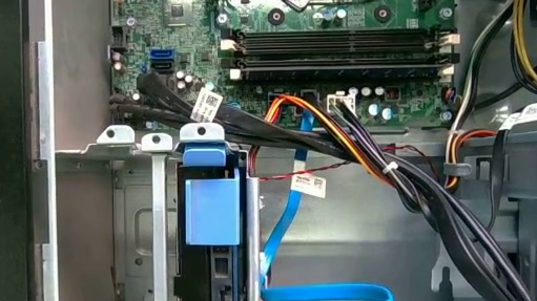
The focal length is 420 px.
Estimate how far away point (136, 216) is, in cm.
32.2
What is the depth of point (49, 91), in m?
0.15
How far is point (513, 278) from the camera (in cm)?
19.6
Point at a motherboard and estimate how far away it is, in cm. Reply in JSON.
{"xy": [330, 15], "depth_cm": 29.0}
